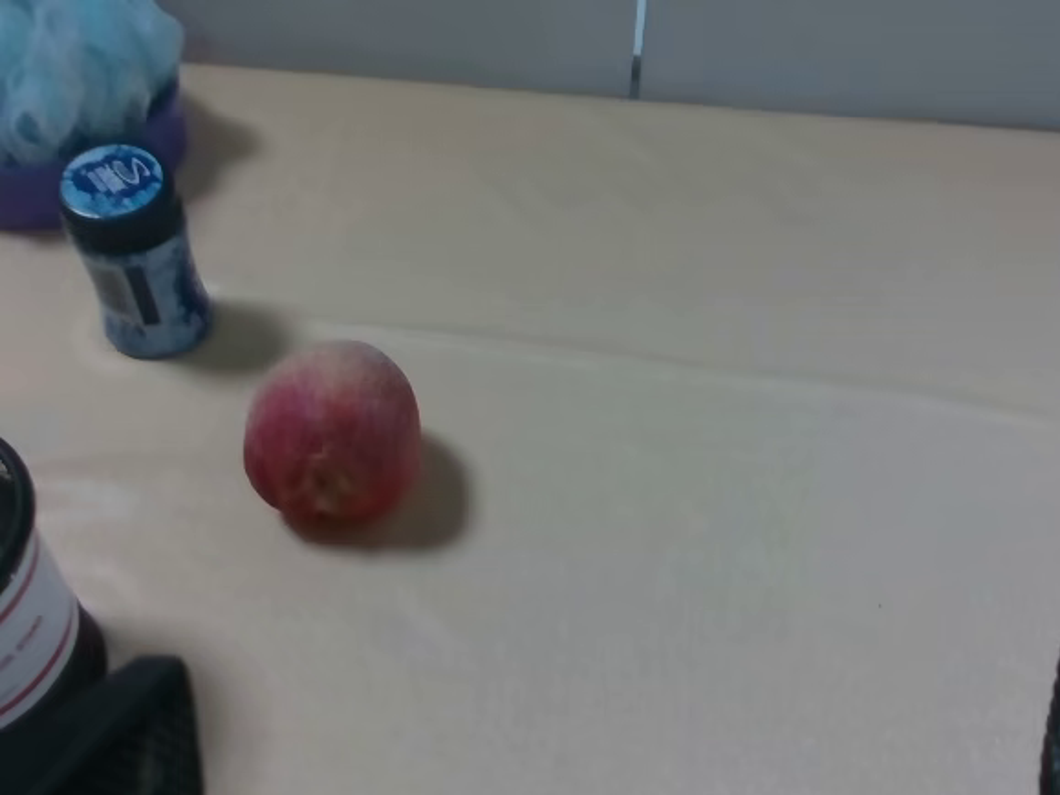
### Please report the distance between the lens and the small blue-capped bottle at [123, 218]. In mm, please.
about 461 mm

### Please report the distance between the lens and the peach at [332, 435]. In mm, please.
about 422 mm

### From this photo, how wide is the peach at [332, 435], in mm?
about 66 mm

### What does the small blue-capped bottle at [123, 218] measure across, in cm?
about 4.3 cm

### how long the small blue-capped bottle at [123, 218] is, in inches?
about 3.8 in

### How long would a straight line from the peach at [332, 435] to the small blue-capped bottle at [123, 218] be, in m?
about 0.135 m

